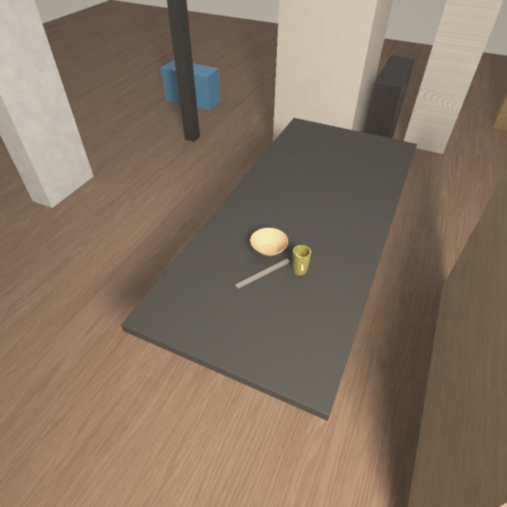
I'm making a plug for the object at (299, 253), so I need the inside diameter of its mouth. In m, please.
0.039 metres
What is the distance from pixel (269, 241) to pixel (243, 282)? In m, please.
0.167 metres
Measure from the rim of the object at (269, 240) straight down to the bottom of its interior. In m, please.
0.035 metres
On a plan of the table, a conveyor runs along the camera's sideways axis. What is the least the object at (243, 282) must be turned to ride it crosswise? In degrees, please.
56°
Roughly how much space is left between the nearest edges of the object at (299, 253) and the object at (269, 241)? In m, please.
0.036 metres
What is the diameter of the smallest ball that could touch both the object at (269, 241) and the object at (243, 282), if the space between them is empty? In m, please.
0.022 metres
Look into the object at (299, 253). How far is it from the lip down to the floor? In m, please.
0.061 metres
